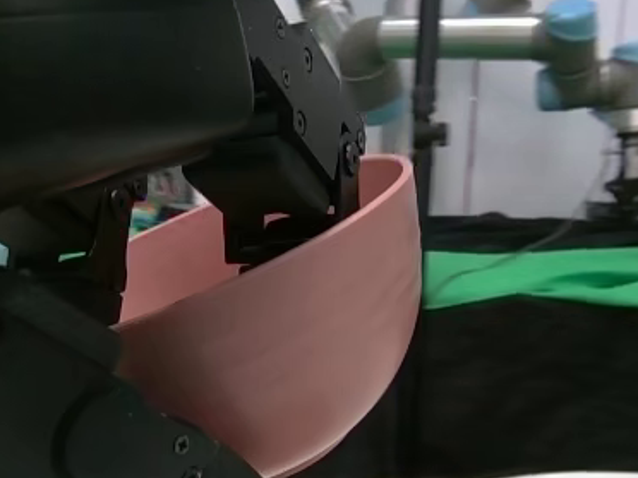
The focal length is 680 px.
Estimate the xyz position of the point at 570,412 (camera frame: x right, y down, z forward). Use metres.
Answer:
(0.272, 0.190, 0.746)

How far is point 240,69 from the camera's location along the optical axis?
9.2 cm

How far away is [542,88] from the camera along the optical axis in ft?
3.889

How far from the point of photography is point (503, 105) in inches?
69.49

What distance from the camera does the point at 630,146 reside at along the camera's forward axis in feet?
3.797

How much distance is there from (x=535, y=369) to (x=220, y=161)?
0.706 metres

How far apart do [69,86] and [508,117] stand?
179.0 centimetres

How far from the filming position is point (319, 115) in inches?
5.14

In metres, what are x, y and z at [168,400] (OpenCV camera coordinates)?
(-0.028, 0.030, 0.124)

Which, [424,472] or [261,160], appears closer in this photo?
[261,160]

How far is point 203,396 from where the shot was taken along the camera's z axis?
0.408ft

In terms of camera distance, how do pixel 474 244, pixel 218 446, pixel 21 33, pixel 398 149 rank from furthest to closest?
pixel 398 149 > pixel 474 244 > pixel 218 446 > pixel 21 33

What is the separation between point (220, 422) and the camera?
128mm

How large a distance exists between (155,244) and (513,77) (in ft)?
5.491

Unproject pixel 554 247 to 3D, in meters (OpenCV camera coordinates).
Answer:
(0.326, 0.014, 0.975)

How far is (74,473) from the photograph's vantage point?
9.2cm

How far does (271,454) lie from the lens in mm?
136

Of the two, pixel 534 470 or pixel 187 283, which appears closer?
pixel 187 283

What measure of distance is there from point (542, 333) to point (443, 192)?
3.313ft

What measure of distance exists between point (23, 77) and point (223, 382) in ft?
0.239

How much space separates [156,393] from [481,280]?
0.732 metres

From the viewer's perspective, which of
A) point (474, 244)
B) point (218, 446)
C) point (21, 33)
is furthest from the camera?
point (474, 244)

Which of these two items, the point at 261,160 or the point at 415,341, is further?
the point at 415,341
